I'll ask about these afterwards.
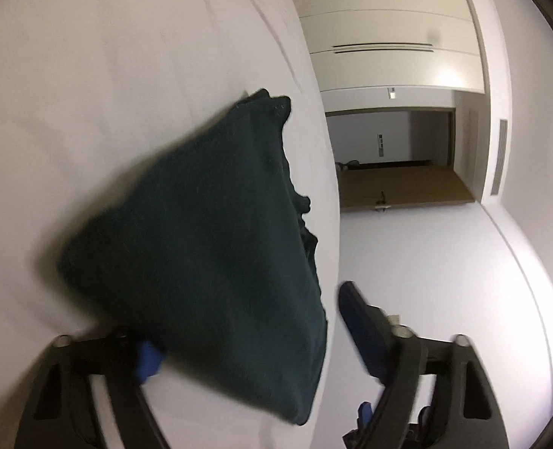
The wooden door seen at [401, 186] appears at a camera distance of 2.55 m.
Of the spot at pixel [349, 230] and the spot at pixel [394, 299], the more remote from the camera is the spot at pixel [349, 230].
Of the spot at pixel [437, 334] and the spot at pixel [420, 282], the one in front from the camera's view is the spot at pixel [437, 334].
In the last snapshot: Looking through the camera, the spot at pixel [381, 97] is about 2.29 m away.
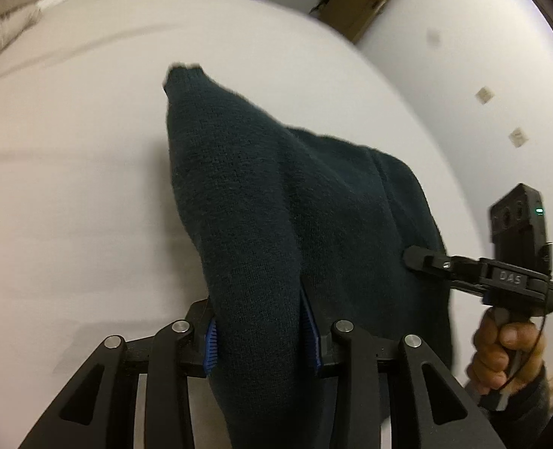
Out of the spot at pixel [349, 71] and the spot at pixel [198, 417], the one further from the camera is the spot at pixel [349, 71].
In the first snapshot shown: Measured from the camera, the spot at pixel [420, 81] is 1.65 m away.
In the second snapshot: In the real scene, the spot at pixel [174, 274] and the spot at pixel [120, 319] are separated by 0.06 m, point to point.
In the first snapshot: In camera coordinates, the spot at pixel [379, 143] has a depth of 3.46 m.
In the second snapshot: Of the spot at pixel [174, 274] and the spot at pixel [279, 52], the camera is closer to the spot at pixel [174, 274].
